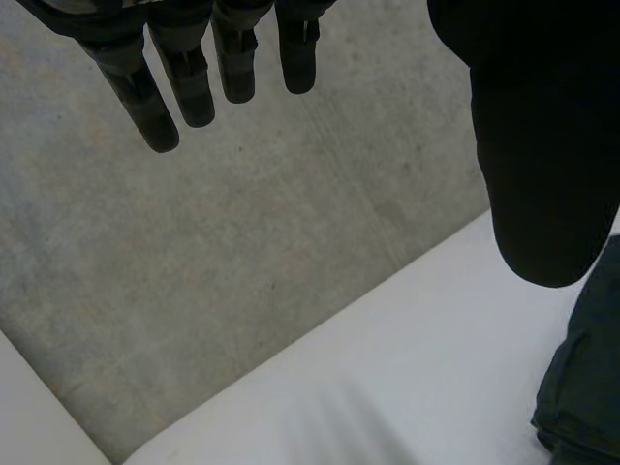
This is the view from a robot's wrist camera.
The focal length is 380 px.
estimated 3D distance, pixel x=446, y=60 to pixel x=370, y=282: 0.416 m
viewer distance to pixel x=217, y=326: 0.619 m
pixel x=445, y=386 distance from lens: 0.381 m
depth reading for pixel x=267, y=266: 0.629 m
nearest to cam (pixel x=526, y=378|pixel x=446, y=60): Pixel x=526, y=378
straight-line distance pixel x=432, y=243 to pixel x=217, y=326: 0.404 m
